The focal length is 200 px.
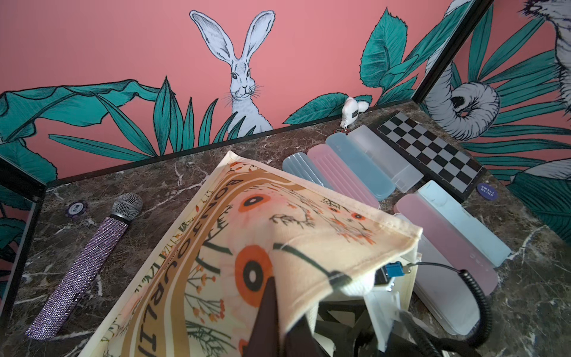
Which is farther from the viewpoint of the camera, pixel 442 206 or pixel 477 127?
pixel 477 127

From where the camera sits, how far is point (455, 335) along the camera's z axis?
14.04 inches

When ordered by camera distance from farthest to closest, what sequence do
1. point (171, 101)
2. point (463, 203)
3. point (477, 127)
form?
point (477, 127) > point (463, 203) > point (171, 101)

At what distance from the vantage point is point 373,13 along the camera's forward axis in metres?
0.485

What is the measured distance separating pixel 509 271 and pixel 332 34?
631 millimetres

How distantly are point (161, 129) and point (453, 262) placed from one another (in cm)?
72.4

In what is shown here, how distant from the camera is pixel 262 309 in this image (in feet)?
0.231

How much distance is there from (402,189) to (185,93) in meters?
0.571

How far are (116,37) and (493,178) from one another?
936mm

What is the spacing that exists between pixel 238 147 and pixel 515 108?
767mm

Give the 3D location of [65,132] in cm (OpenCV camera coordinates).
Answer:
(-46.2, -8.1, 42.8)

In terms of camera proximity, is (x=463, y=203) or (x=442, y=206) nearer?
(x=442, y=206)

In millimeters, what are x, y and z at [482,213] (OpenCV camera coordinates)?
(503, 95, 497)

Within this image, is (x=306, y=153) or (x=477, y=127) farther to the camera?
(x=477, y=127)

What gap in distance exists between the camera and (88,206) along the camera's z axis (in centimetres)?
44.7

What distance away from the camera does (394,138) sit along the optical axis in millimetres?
580

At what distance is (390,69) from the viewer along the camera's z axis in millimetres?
639

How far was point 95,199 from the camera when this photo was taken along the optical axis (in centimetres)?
45.8

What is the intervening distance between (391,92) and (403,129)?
192mm

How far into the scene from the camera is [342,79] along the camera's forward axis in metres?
0.603

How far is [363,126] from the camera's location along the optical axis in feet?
1.976

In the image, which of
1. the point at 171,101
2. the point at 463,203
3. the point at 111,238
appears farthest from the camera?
the point at 463,203

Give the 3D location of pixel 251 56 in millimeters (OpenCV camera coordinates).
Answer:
(-66, -249, 458)
